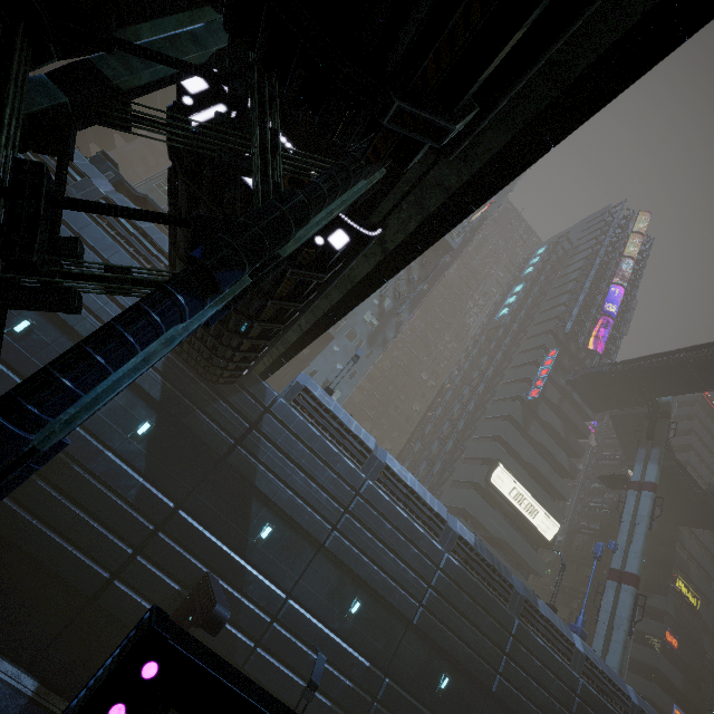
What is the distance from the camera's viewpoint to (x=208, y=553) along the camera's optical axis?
14023 millimetres

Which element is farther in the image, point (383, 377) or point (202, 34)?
point (383, 377)

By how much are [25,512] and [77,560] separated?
7.78 feet

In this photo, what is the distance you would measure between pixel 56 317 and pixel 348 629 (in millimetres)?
17841

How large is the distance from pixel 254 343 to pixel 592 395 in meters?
45.8

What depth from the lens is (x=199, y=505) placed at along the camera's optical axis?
569 inches

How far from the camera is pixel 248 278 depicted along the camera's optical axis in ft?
13.6

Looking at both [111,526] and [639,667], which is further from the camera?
[639,667]

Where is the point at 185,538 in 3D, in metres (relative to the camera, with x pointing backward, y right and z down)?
(-13.82, -6.63, 7.02)

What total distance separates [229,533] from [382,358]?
2112 inches

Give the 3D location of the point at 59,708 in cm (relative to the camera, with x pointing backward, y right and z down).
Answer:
(-1097, -913, 1081)

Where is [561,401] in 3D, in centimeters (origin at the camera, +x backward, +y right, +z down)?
(-4431, 2541, 547)

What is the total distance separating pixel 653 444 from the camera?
36469 mm

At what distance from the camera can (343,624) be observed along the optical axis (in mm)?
15836

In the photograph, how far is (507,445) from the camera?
3909 centimetres

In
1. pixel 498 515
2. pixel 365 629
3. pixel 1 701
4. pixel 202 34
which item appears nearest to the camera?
pixel 202 34

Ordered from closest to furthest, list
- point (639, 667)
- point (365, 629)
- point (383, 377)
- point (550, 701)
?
1. point (365, 629)
2. point (550, 701)
3. point (639, 667)
4. point (383, 377)

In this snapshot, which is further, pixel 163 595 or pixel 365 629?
pixel 365 629

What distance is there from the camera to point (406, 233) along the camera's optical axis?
6234 mm

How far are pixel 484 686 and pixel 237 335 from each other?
21568 mm

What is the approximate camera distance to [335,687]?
14898 millimetres

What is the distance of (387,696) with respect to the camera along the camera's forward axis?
51.6 ft

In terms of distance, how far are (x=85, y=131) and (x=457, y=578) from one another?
5161cm
